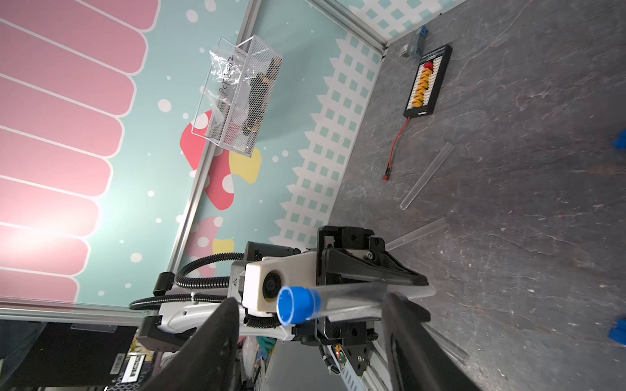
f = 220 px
- What is the real-world size of the stopper at its longest?
A: 1.2cm
B: 2.3cm
C: 0.6cm
- B
